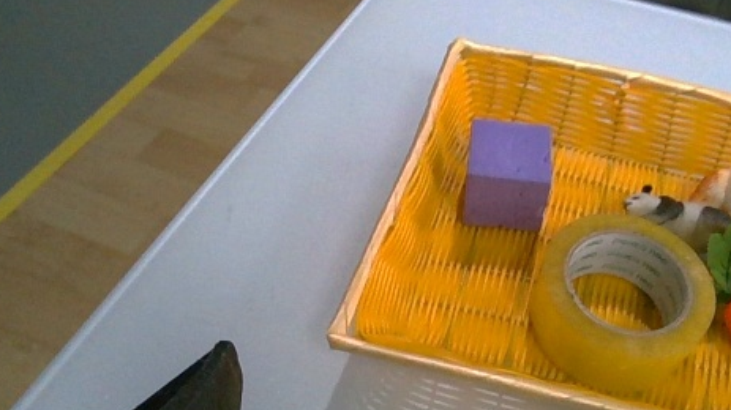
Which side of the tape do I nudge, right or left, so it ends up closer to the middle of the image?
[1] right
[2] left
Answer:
[1]
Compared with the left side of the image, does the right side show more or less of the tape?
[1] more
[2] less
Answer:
[1]
